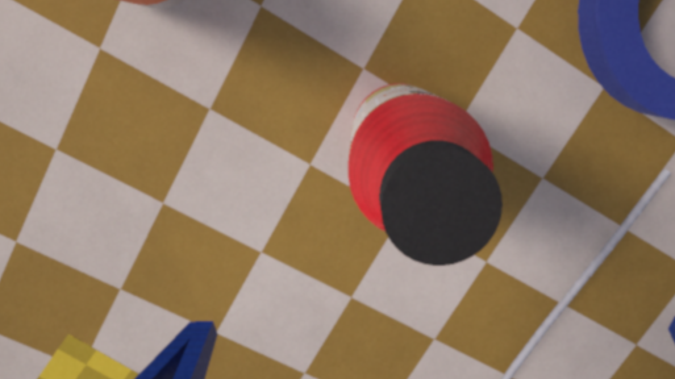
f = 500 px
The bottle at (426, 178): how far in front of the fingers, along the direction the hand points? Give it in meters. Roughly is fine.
About 0.04 m.
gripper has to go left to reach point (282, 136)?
Yep.
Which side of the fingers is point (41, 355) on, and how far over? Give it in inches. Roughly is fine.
8 in left.
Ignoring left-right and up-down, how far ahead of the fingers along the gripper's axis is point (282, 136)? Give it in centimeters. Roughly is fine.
About 16 cm.
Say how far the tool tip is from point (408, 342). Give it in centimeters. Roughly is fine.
About 21 cm.
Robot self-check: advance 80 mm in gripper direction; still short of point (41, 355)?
Yep.
